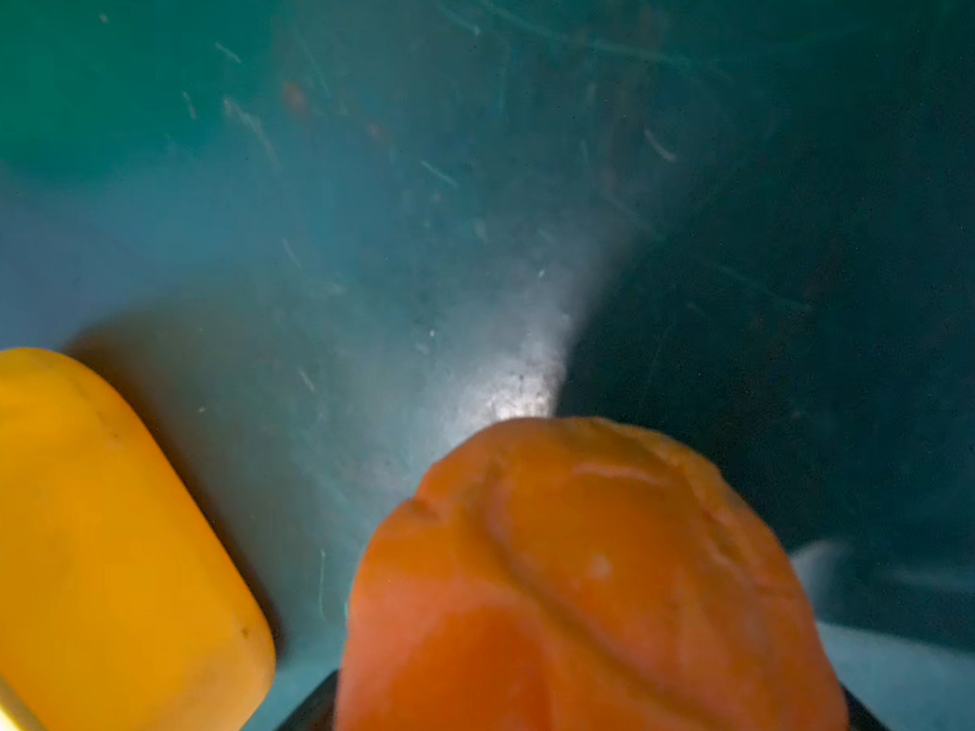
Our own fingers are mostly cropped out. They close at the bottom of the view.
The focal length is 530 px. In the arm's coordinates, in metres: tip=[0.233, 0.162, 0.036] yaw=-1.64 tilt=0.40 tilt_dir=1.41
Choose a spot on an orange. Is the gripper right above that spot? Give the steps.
Orange: at (591, 720)
Where the gripper would land: (622, 578)
Gap right in the picture: about 0.011 m, ignoring height (the point only appears left of the landing spot because of the viewpoint)
Gap up in the picture: about 0.027 m, ignoring height (the point only appears below the landing spot because of the viewpoint)
Picture right, in the arm's axes = (cos(yaw), sin(yaw)) = (cos(-1.64), sin(-1.64)) = (-0.069, -0.998)
Picture up, in the arm's axes = (-sin(yaw), cos(yaw)) = (0.998, -0.069)
Move = gap right * picture right + gap up * picture up = 0.011 * (-0.069, -0.998) + 0.027 * (0.998, -0.069) = (0.026, -0.013) m
Target = tip + move = (0.233, 0.162) + (0.026, -0.013) = (0.259, 0.149) m
Length of the move = sqrt(0.026^2 + (-0.013)^2) = 0.029 m
Lined up (within 0.02 m)? 0.029 >= 0.02, so no
